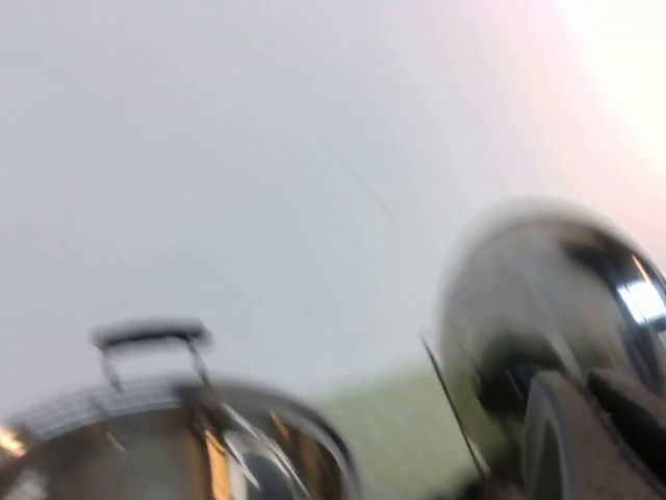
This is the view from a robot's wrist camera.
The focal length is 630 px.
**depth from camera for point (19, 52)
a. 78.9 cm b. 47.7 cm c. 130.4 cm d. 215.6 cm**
b.

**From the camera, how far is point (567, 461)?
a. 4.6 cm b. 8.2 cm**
b.

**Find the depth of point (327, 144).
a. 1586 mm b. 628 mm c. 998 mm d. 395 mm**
b.

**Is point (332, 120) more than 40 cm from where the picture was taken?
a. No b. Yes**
b.

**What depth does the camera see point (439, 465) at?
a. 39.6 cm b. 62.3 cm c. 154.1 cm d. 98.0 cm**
b.

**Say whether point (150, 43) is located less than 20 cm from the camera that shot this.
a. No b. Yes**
a.

